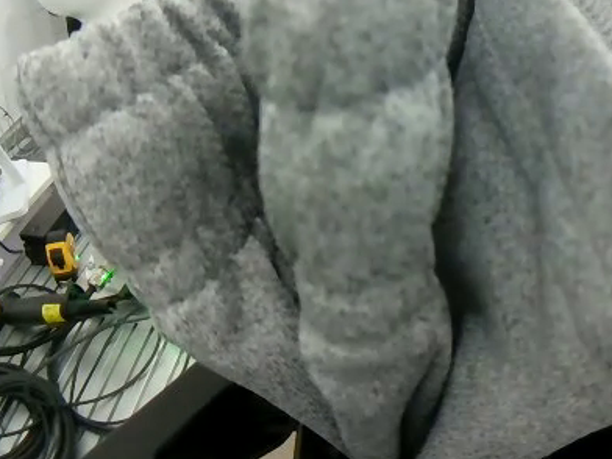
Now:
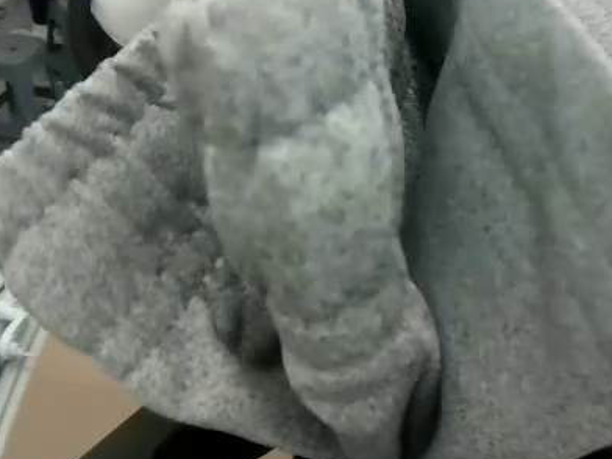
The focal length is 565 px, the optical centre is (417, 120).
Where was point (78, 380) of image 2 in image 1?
hidden
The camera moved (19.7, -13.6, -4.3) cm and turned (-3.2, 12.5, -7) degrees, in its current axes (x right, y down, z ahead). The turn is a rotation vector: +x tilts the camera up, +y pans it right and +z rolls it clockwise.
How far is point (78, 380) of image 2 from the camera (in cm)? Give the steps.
Same point in image 1: hidden, so can't triangulate
Depth by eye: about 52.5 cm
